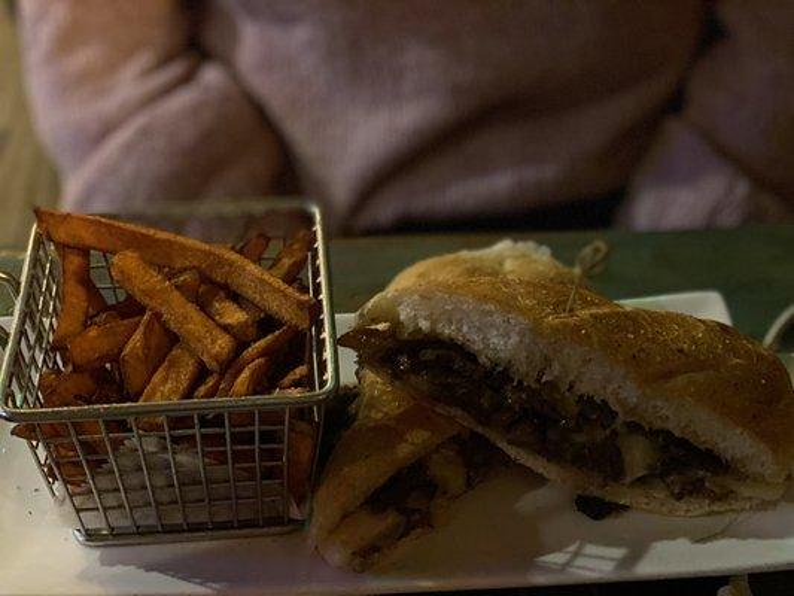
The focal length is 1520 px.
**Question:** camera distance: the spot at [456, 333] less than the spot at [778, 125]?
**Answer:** Yep.

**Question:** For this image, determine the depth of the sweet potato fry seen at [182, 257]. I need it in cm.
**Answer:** Approx. 54.0 centimeters.

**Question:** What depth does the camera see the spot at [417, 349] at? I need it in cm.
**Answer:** Approx. 57.0 centimeters.

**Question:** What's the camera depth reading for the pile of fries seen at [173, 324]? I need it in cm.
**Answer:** Approx. 51.9 centimeters.

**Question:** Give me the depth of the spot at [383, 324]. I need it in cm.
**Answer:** Approx. 57.1 centimeters.

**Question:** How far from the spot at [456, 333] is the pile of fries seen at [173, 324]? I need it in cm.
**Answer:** Approx. 10.6 centimeters.

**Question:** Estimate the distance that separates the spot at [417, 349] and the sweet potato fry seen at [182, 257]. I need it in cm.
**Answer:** Approx. 9.5 centimeters.

